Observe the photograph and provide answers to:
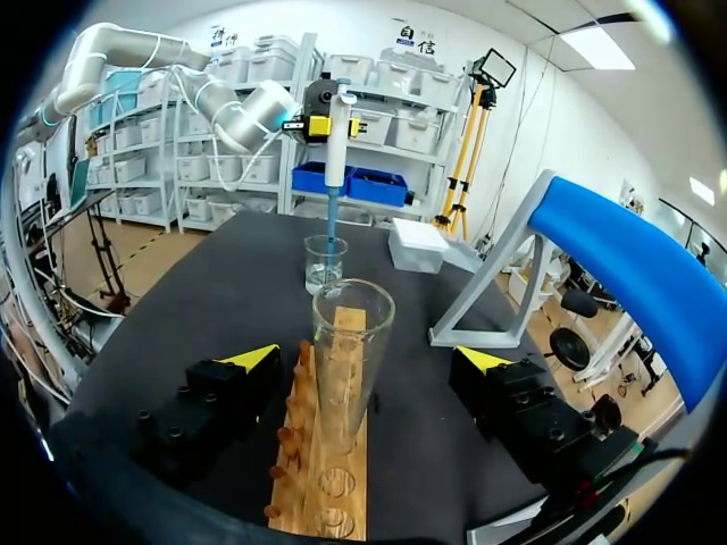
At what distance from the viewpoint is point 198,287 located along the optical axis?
32.6cm

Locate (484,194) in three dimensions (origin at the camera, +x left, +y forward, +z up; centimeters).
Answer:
(-120.3, 220.5, 73.1)

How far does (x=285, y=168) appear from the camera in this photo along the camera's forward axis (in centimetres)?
162.3

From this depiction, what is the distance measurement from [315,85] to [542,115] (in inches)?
109.42

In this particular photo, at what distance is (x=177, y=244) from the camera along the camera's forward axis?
5.537ft

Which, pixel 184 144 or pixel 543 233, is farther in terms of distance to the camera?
pixel 184 144

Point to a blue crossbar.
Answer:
(615, 249)

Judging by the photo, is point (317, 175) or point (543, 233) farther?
point (317, 175)

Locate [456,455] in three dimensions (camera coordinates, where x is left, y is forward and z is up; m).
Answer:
(-0.092, 0.180, -0.201)

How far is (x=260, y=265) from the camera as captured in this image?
42.0 centimetres

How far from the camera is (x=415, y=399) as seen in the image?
244 mm

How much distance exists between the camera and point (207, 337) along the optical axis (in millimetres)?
254

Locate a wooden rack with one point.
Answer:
[329, 476]

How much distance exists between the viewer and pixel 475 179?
2.131m

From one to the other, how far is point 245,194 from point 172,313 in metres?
2.048

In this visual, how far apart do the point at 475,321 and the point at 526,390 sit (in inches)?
13.50

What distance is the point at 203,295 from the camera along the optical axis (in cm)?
31.5

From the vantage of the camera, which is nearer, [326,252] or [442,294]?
[326,252]

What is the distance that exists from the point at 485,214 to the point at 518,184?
537mm
